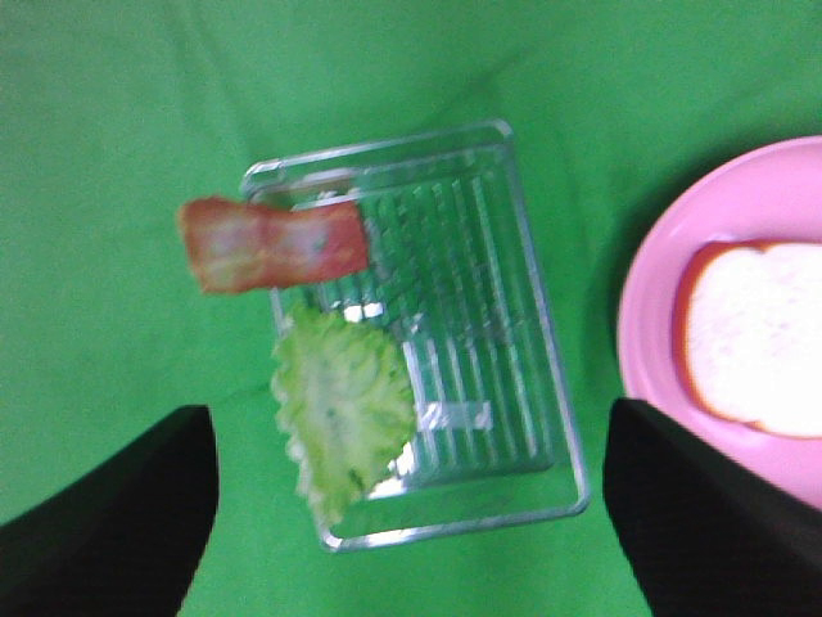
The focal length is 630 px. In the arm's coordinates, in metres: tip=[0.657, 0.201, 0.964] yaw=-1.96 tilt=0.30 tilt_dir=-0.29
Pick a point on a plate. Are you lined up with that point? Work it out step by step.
Plate: at (763, 193)
Going straight down, the gripper lands at: (412, 310)
Offset right in the image ≈ 0.183 m
Offset up in the image ≈ 0.066 m
Image right, in the arm's axes = (cos(yaw), sin(yaw)) = (cos(-1.96), sin(-1.96)) = (-0.379, -0.925)
Image up, in the arm's axes = (-sin(yaw), cos(yaw)) = (0.925, -0.379)
Move = offset right × image right + offset up × image up = 0.183 × (-0.379, -0.925) + 0.066 × (0.925, -0.379) = (-0.008, -0.194) m
Target = tip + move = (0.657, 0.201) + (-0.008, -0.194) = (0.649, 0.007) m
Distance to move = √((-0.008)² + (-0.194)²) = 0.194 m
Lined up (within 0.02 m)? 0.194 ≥ 0.02, so no
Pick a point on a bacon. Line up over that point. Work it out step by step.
Bacon: at (244, 247)
Going straight down, the gripper lands at: (412, 310)
Offset right in the image ≈ -0.078 m
Offset up in the image ≈ 0.034 m
Image right, in the arm's axes = (cos(yaw), sin(yaw)) = (cos(-1.96), sin(-1.96)) = (-0.379, -0.925)
Image up, in the arm's axes = (-sin(yaw), cos(yaw)) = (0.925, -0.379)
Move = offset right × image right + offset up × image up = -0.078 × (-0.379, -0.925) + 0.034 × (0.925, -0.379) = (0.061, 0.059) m
Target = tip + move = (0.657, 0.201) + (0.061, 0.059) = (0.718, 0.260) m
Distance to move = √(0.061² + 0.059²) = 0.085 m
Lined up before the move (within 0.02 m)? 0.085 ≥ 0.02, so no
